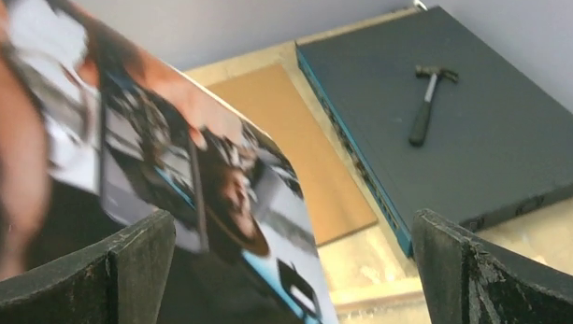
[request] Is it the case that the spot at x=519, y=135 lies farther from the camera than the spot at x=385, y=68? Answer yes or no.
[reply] no
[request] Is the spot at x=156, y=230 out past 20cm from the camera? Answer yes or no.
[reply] no
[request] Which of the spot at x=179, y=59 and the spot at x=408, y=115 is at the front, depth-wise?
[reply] the spot at x=408, y=115
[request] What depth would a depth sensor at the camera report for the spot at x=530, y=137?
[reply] 51.4cm
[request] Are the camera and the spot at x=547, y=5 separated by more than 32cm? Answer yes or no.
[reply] yes
